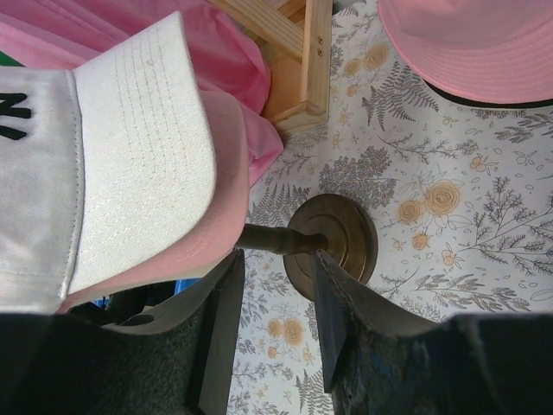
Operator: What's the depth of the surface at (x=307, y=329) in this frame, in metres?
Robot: 0.50 metres
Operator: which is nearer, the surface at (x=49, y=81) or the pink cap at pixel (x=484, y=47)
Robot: the surface at (x=49, y=81)
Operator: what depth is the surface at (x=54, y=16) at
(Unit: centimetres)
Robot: 32 centimetres
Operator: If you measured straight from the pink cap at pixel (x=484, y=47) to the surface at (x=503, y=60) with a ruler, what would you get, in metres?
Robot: 0.02 metres
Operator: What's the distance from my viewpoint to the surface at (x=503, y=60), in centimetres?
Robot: 26 centimetres
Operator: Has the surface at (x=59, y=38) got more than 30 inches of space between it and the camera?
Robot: no
